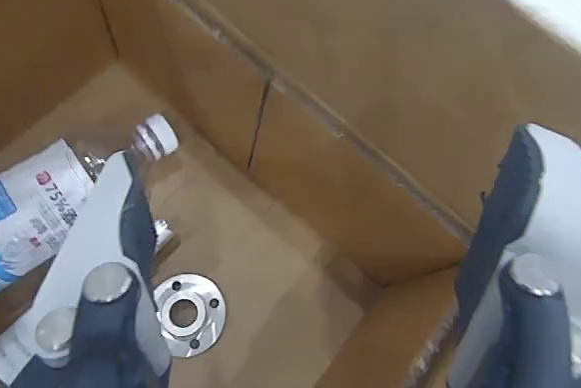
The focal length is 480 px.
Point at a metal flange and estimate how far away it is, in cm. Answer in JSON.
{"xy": [189, 314], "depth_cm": 34.4}
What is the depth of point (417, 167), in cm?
22.5
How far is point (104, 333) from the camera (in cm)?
7.9
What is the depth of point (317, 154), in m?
0.281
